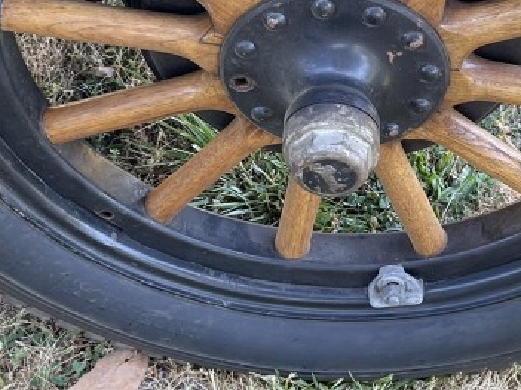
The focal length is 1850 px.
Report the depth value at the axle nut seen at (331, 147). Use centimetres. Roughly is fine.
Roughly 125 centimetres from the viewpoint.
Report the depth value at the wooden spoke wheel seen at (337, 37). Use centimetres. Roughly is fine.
Roughly 126 centimetres from the viewpoint.
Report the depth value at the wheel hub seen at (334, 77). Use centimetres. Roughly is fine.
Roughly 127 centimetres from the viewpoint.
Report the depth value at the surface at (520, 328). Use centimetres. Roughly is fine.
Roughly 141 centimetres from the viewpoint.
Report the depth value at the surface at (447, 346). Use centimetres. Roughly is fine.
Roughly 144 centimetres from the viewpoint.
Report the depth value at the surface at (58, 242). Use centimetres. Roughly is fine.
Roughly 136 centimetres from the viewpoint.
